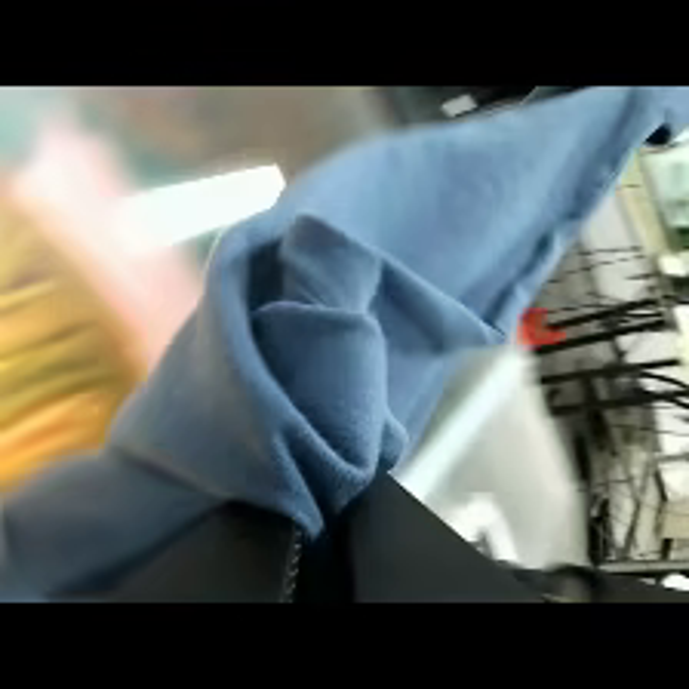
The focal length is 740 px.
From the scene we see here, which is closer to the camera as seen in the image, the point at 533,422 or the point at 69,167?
the point at 69,167

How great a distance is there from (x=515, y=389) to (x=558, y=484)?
0.621ft

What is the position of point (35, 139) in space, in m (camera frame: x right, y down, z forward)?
(-0.186, -0.141, 0.481)

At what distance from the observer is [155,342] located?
1.772ft

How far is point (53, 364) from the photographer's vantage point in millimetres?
466

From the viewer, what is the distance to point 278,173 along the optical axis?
0.71 meters

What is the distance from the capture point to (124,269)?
529 millimetres

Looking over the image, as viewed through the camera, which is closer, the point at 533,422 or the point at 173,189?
the point at 173,189

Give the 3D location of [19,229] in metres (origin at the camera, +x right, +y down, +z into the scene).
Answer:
(-0.188, -0.080, 0.462)

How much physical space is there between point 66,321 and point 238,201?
0.736 feet

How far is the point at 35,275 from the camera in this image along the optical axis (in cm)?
46.7

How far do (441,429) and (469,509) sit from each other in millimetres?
100

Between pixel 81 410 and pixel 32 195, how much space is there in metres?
0.14

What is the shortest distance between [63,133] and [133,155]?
0.210 feet

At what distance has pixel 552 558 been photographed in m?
1.07

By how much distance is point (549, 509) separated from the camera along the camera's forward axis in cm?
109.9

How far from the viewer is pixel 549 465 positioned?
1134mm

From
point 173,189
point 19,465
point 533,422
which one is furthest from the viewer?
point 533,422

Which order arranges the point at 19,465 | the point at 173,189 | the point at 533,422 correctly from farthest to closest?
the point at 533,422 → the point at 173,189 → the point at 19,465

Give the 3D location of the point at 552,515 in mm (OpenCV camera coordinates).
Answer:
(345, 237, 1103)

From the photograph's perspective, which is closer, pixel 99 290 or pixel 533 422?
pixel 99 290

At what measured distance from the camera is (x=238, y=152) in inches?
26.27

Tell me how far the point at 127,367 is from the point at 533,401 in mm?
772
